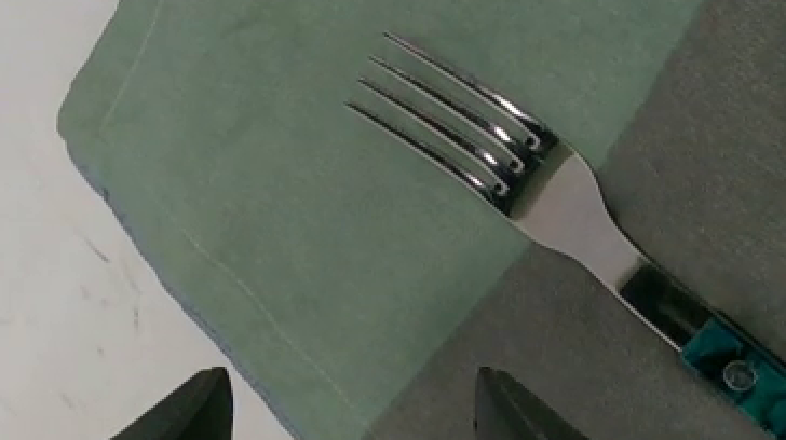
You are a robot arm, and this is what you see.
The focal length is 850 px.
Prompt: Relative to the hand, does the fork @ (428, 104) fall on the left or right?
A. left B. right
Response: B

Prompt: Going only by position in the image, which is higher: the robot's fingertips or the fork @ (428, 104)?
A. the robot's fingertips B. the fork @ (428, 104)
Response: B

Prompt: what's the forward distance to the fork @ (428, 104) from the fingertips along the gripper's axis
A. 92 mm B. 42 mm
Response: A

